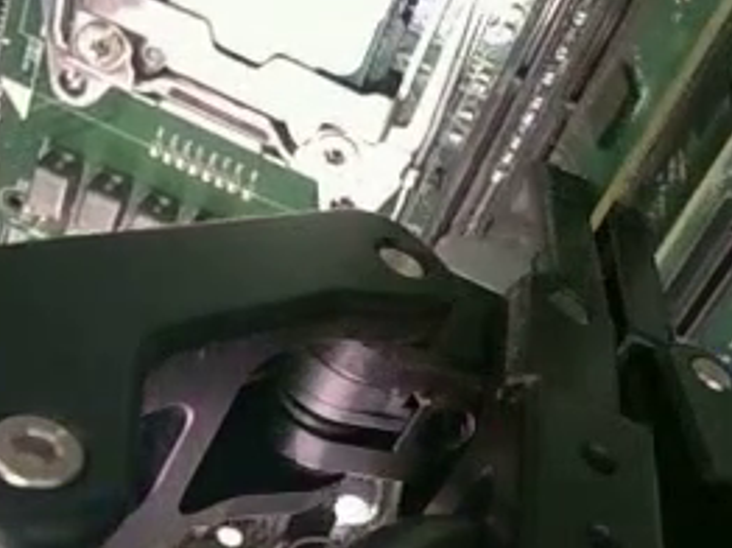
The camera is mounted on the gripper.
The distance from the camera to pixel (110, 255) is 9.9 cm.
Looking through the camera, pixel (169, 272) is about 10.0 cm away.
The camera sees pixel (152, 342) at a depth of 9.1 cm.
